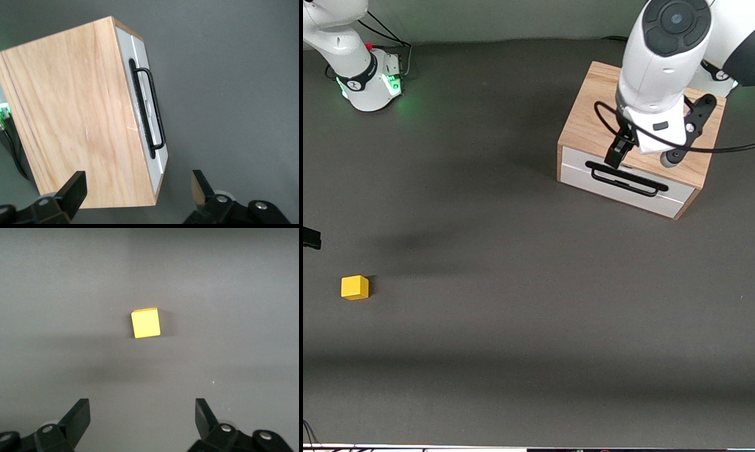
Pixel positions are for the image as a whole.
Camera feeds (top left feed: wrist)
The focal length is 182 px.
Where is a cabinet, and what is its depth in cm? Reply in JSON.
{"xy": [70, 121], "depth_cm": 34.1}
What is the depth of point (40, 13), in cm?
53.3
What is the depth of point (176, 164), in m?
0.547
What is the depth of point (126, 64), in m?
0.321
